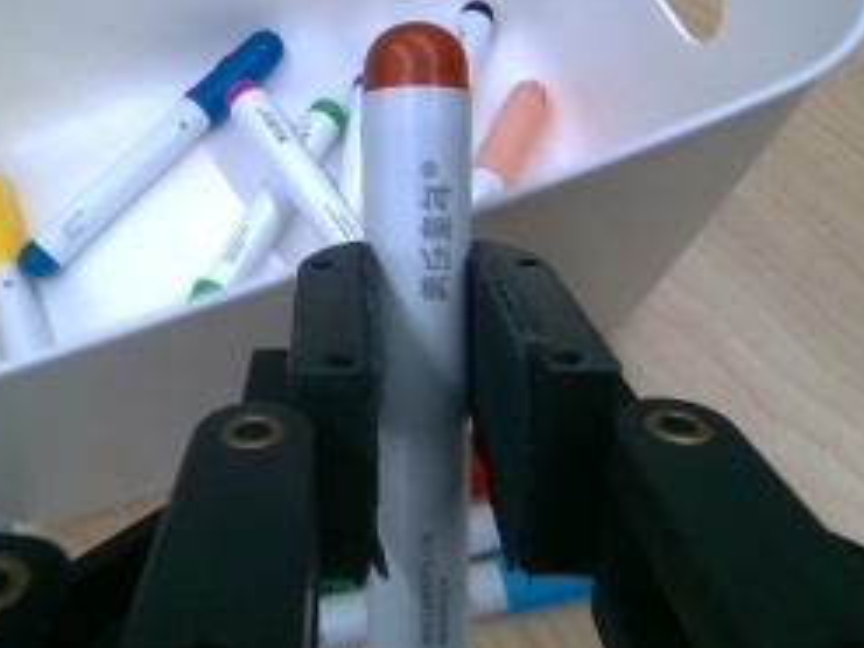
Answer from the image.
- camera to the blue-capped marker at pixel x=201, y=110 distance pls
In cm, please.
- 29.7 cm or so.
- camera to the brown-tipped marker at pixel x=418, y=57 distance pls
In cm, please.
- 10.3 cm or so.
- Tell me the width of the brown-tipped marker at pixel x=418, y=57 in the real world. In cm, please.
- That'd be about 1.3 cm.
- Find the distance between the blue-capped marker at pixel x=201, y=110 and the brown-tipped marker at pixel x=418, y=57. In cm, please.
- Close to 20.7 cm.
